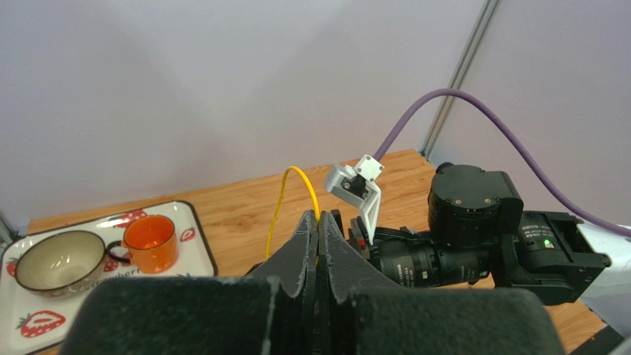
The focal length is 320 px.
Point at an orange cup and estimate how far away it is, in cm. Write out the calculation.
Position in the image: (150, 239)
Endpoints: (131, 263), (173, 223)
Size in the image = √((173 − 131)² + (263 − 223)²) = 58 px
Physical size ≈ 10.7 cm
Distance = focal length × physical size / size in the image = 320 × 10.7 / 58 = 59.0 cm
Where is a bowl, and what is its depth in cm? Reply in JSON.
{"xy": [60, 266], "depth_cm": 58.5}
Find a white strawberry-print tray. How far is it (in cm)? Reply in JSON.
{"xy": [38, 317], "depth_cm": 54.5}
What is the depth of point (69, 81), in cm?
56.1
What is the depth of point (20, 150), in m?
0.597
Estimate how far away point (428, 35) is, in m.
0.856
